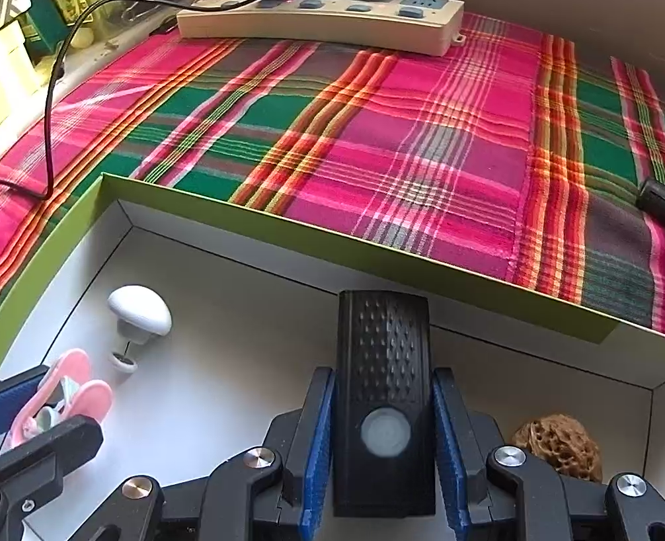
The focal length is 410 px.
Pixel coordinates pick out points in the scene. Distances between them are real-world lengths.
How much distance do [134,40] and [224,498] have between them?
489 mm

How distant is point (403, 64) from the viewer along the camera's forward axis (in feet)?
0.814

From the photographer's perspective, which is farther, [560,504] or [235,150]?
[235,150]

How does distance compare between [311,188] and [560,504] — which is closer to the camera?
[560,504]

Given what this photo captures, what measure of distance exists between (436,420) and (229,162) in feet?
0.526

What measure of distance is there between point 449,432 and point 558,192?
140 millimetres

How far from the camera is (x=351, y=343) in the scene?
11.4 centimetres

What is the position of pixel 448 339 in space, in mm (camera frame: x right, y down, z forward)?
(39, 24, 133)

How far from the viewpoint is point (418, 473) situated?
9.4 cm

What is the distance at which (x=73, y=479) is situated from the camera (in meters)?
0.115

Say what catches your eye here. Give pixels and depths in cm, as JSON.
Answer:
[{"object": "walnut", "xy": [559, 446], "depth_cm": 8.7}, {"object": "black remote", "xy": [384, 396], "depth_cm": 10.4}]

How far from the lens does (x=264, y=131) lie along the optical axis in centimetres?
21.4

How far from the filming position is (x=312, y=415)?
0.314 ft

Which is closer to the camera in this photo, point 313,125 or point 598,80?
point 313,125

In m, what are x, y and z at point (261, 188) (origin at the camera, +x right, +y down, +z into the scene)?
(-0.034, -0.038, 0.186)

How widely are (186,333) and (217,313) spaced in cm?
1.4

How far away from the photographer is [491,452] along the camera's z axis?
0.076 m

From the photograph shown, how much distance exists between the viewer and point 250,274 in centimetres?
15.7
